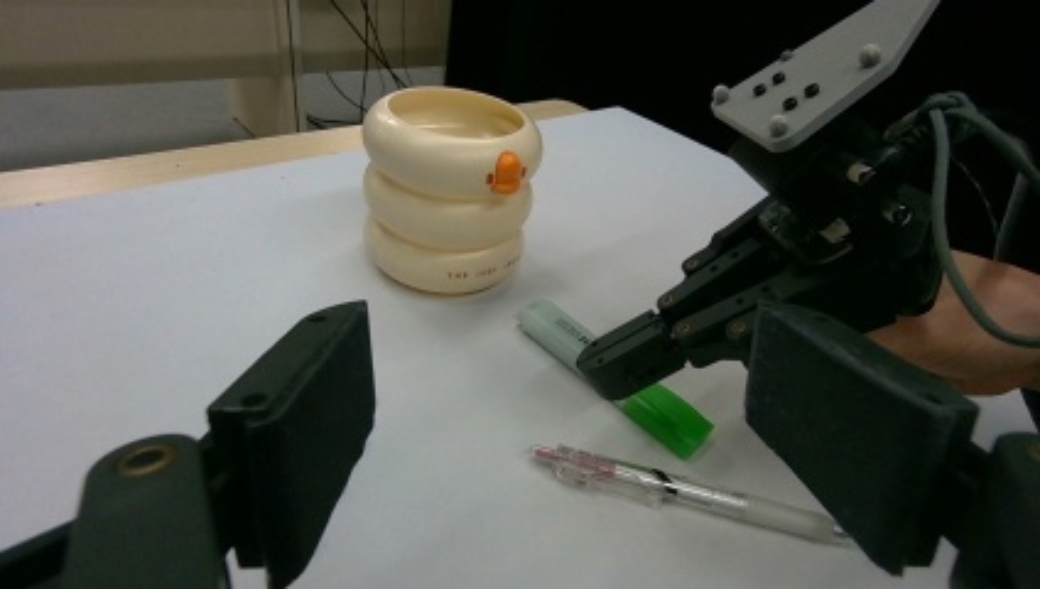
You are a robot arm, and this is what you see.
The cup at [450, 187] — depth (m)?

Estimated at 0.275 m.

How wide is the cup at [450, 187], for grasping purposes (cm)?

I'd estimate 9.3 cm.

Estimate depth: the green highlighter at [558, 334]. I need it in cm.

29.6 cm, roughly.

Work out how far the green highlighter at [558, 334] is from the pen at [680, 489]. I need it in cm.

Estimated: 10.1 cm.

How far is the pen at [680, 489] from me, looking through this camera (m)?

The depth is 0.237 m.

